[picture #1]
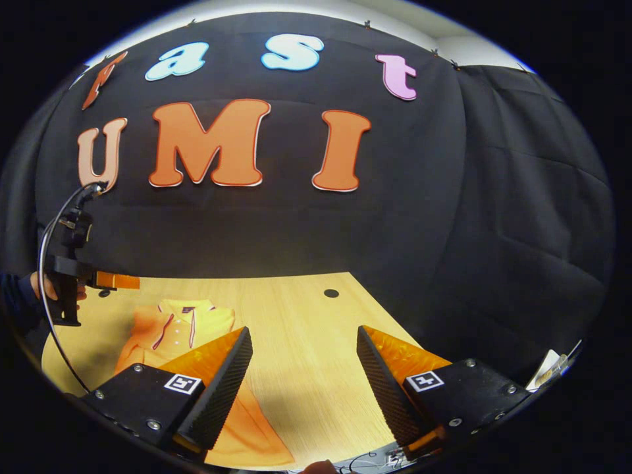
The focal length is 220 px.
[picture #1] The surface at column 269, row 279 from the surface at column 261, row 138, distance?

Looks like 54.5 cm.

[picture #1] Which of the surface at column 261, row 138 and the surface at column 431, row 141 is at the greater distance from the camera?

the surface at column 431, row 141

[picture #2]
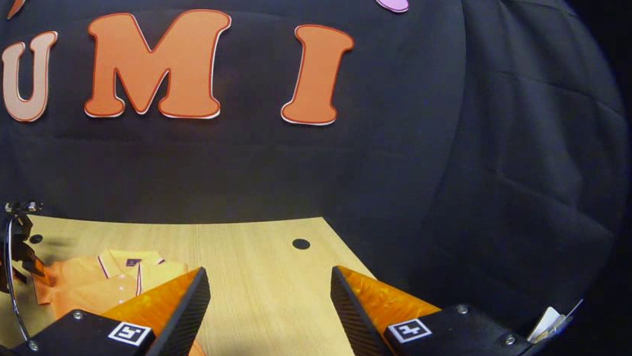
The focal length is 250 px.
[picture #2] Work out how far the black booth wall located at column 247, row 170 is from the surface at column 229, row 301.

40.3 cm or so.

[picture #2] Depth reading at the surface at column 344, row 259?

The camera is 63.2 cm from the surface at column 344, row 259.

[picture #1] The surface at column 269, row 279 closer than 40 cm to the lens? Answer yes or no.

no

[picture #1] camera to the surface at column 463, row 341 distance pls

Maybe 65.0 cm.

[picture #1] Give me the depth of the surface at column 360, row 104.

Estimated at 58.0 cm.

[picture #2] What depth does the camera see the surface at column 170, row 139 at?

The surface at column 170, row 139 sits about 54.0 cm away.

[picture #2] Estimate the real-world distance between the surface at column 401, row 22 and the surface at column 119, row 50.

~82.8 cm

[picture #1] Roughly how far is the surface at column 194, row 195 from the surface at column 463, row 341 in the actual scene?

It's about 123.6 cm.

